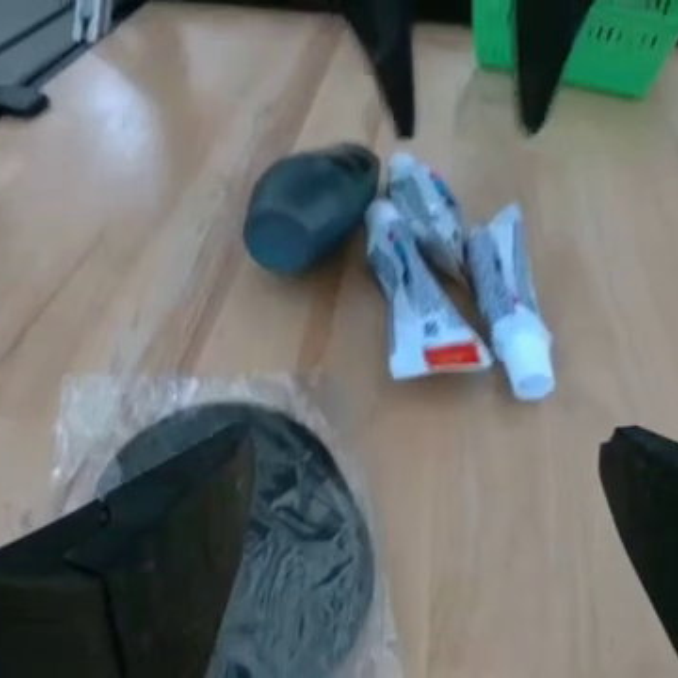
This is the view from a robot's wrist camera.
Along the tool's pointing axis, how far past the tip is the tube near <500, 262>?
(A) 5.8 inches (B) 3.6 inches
(A) 5.8 inches
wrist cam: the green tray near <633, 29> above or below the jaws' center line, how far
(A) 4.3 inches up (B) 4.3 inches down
(A) 4.3 inches up
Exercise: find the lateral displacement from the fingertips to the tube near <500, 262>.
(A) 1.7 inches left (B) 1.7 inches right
(B) 1.7 inches right
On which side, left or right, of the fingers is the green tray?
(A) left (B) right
(B) right
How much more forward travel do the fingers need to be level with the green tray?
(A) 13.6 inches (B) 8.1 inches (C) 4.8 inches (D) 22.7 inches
(A) 13.6 inches
